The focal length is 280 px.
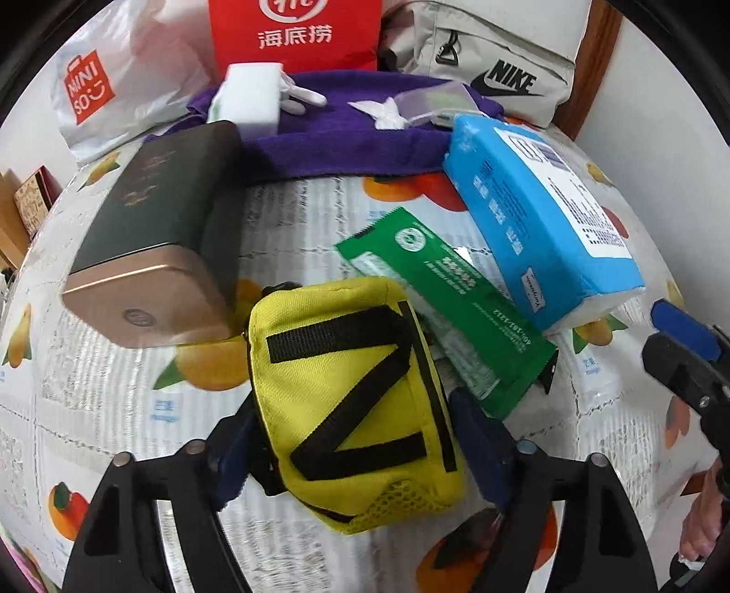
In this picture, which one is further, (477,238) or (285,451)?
(477,238)

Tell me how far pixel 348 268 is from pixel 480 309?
0.075 meters

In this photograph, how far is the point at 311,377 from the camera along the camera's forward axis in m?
0.102

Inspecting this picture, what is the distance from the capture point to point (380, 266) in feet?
0.477

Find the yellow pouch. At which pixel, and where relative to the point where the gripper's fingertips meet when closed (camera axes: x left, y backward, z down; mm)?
(361,402), offset (-1, 32, -4)

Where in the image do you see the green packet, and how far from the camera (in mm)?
(447, 315), 133 mm

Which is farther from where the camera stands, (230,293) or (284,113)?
(284,113)

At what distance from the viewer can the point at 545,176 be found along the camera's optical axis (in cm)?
12.6

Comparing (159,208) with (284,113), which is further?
(284,113)

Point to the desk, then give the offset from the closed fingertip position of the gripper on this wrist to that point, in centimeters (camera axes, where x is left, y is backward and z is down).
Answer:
(292,219), offset (4.3, -3.9, -9.8)

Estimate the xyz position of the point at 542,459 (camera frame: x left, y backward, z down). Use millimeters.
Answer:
(-55, -64, 43)

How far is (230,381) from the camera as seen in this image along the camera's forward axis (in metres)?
0.121

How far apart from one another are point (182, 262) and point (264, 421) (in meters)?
0.063

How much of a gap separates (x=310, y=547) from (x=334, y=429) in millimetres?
61

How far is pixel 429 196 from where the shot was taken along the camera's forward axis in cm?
18.9

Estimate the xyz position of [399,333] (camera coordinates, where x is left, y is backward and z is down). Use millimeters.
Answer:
(-16, -114, 7)

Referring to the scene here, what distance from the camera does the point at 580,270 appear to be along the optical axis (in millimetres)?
99

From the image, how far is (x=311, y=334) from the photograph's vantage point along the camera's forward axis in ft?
0.354

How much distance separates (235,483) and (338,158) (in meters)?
0.194

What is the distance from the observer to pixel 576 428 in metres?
0.118
